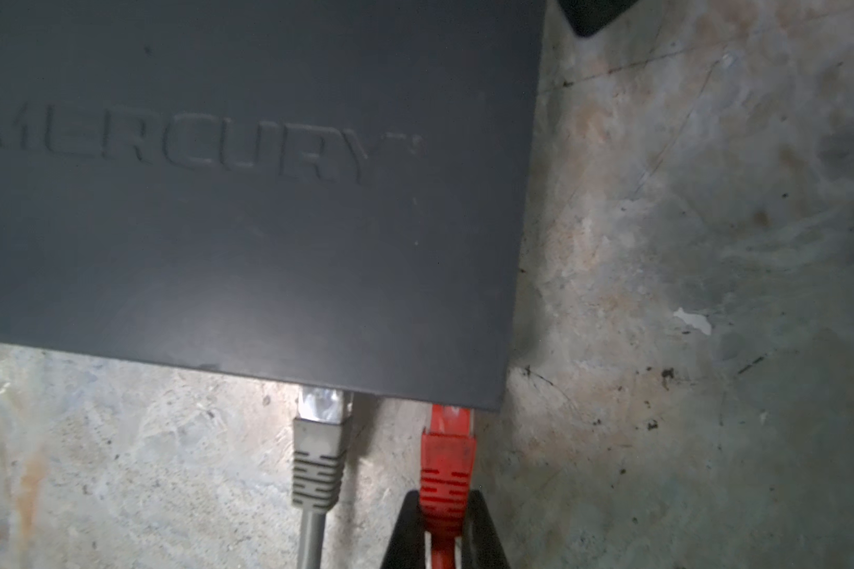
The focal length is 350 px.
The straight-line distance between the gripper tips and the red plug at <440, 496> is 1.3 cm.
